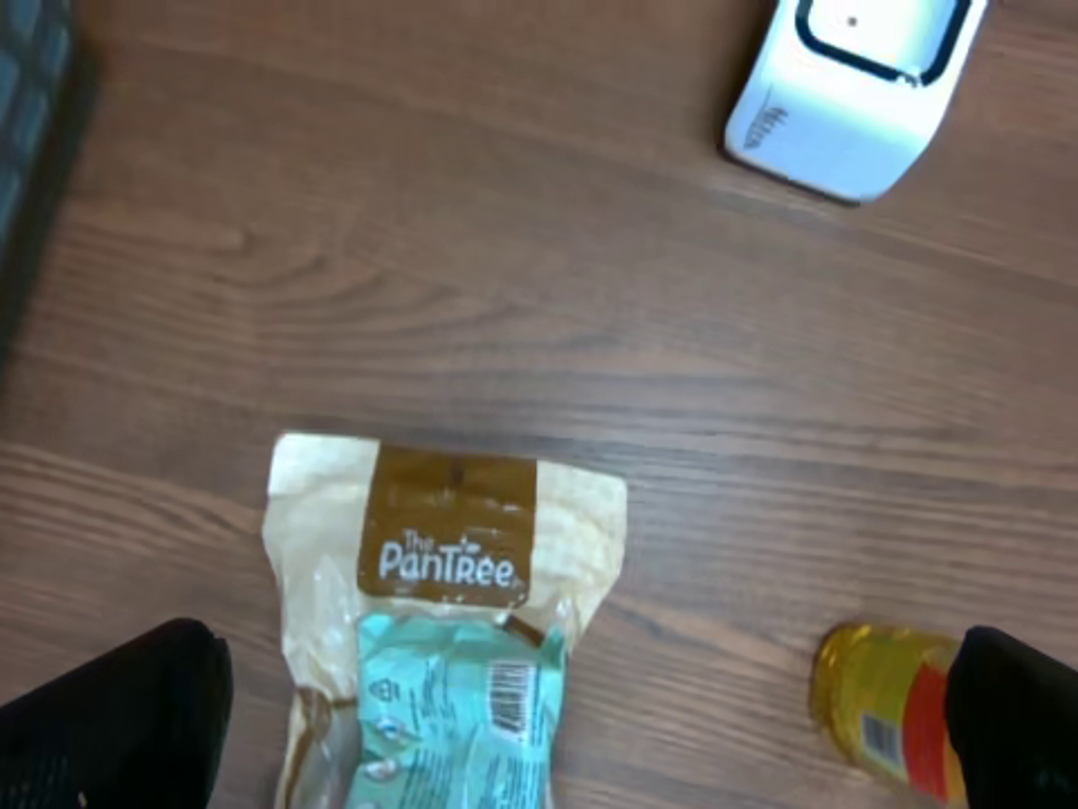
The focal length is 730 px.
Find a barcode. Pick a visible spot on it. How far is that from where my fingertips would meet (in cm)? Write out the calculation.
Where the fingertips would meet: at (567, 664), depth ≈ 9.5 cm
Barcode: at (510, 673), depth ≈ 27.1 cm
Forward = object depth − fingertip depth = 27.1 − 9.5 = 17.6 cm
Right of the fingertips ≈ -2.3 cm
Down from the fingertips ≈ 6.5 cm
Total distance = √(forward² + right² + down²) = √(17.6² + (-2.3)² + 6.5²) = 18.9 cm
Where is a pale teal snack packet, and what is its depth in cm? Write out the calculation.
Pixel: (461, 693)
Edge pixels: (358, 710), (555, 725)
Apparent span = √((555 − 358)² + (725 − 710)²) = 198 px
Physical span ≈ 7.4 cm
Distance from the camera = focal length × physical span / apparent span = 730 × 7.4 / 198 = 27.3 cm
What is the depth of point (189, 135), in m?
0.36
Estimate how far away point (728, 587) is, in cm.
34.5
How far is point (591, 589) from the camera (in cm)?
31.6
